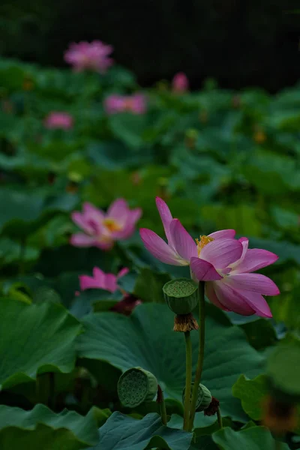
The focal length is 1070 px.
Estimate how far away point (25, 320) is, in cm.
201.4
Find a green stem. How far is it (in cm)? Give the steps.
Pixel: (199, 352)
Edges: (190, 430), (204, 283)
Size in the image = √((204 - 190)² + (430 - 283)²) = 148 px
True size ≈ 22.4 cm
Distance = focal length × true size / size in the image = 1070 × 22.4 / 148 = 161.9 cm
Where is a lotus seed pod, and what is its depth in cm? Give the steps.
Pixel: (136, 387)
Edges: (120, 399), (153, 375)
Size in the image = √((153 - 120)² + (399 - 375)²) = 41 px
True size ≈ 6.2 cm
Distance = focal length × true size / size in the image = 1070 × 6.2 / 41 = 161.8 cm
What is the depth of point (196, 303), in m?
1.615
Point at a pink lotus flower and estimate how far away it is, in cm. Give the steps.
Pixel: (217, 264)
Edges: (142, 228), (277, 294)
Size in the image = √((277 - 142)² + (294 - 228)²) = 150 px
True size ≈ 23.0 cm
Distance = focal length × true size / size in the image = 1070 × 23.0 / 150 = 164.1 cm
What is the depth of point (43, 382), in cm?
207.6
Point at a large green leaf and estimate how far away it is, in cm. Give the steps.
Pixel: (169, 350)
Edges: (85, 328), (258, 373)
Size in the image = √((258 - 85)² + (373 - 328)²) = 179 px
True size ≈ 33.9 cm
Distance = focal length × true size / size in the image = 1070 × 33.9 / 179 = 202.6 cm
